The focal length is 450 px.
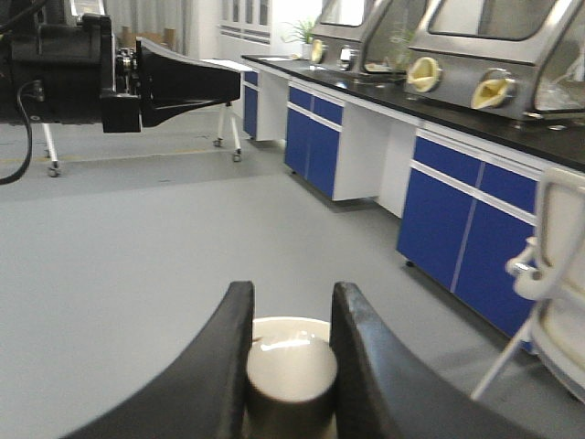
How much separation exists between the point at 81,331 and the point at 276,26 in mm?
3187

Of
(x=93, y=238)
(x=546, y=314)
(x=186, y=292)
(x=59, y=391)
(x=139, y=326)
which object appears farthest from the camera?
(x=93, y=238)

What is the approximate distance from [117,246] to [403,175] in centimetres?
159.8

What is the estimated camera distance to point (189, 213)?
8.633 feet

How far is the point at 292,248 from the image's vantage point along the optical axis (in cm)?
230.5

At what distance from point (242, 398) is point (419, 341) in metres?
1.74

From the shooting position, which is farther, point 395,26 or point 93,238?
point 395,26

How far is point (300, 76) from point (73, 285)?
184.6 cm

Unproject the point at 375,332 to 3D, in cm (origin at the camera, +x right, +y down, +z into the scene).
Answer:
(1.8, 2.7, 9.6)

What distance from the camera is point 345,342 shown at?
10.0 centimetres

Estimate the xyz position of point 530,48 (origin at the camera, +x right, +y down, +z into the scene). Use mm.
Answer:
(868, -560, 1647)

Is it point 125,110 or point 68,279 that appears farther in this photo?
point 68,279

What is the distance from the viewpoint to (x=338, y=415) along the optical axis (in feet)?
0.32

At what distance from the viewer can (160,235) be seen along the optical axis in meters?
2.35

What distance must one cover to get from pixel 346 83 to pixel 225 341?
8.596ft

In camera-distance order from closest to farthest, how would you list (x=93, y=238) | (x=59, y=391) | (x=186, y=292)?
(x=59, y=391) < (x=186, y=292) < (x=93, y=238)

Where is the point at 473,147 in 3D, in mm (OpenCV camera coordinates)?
(682, -209, 1700)

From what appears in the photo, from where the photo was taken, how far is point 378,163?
273.3 centimetres

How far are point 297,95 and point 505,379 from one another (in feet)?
6.94

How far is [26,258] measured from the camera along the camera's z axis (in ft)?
6.76

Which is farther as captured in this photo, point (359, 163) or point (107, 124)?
point (359, 163)

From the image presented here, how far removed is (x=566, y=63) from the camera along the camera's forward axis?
1643mm

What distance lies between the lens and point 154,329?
1644mm
